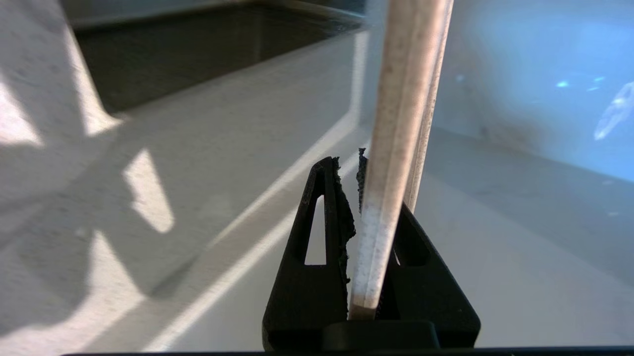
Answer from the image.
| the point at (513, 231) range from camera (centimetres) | 41.4 |
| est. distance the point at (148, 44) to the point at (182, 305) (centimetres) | 29.3 |
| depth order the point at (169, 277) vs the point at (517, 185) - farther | point at (517, 185) |
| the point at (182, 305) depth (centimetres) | 31.8 |
